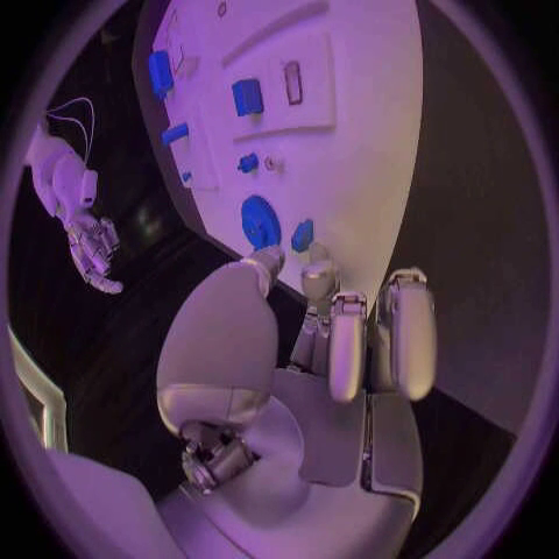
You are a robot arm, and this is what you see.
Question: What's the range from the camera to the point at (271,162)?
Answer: 12 centimetres

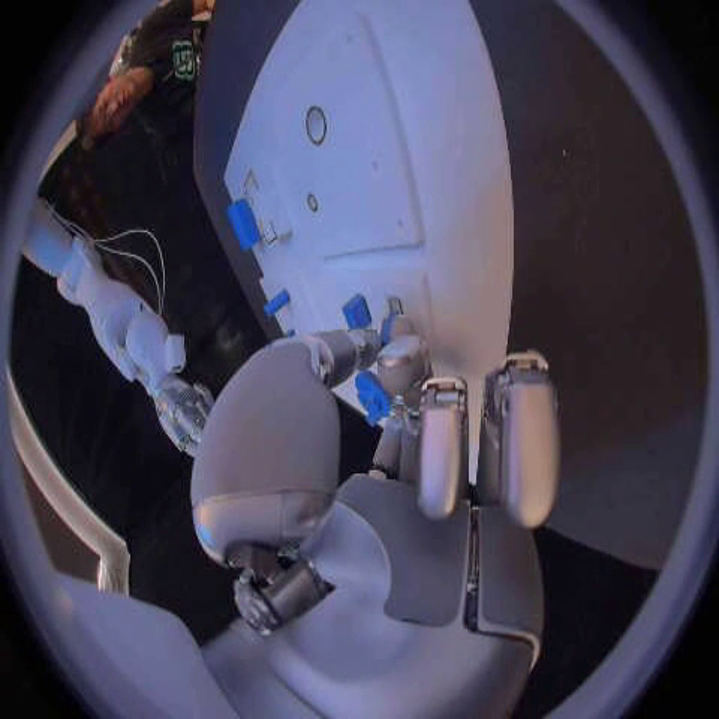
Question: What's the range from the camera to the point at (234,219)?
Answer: 23 centimetres

